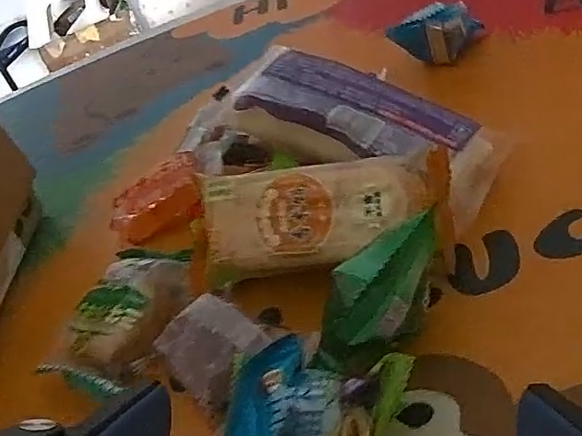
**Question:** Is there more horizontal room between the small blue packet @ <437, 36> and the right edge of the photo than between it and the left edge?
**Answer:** no

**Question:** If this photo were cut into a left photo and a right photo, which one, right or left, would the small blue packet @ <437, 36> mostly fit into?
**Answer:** right

